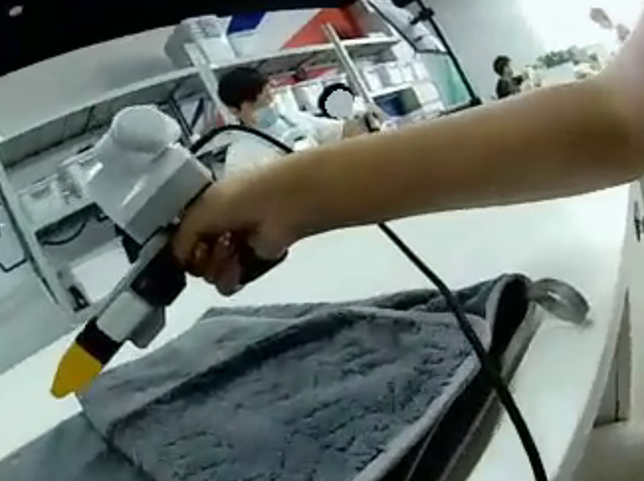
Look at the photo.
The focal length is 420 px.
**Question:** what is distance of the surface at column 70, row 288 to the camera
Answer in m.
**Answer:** The z-distance from the camera to the surface at column 70, row 288 is 2.263 m.

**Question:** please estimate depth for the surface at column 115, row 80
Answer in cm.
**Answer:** From the viewpoint of this photo, the surface at column 115, row 80 is 286.9 cm away.

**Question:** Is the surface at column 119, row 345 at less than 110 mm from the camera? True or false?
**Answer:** false

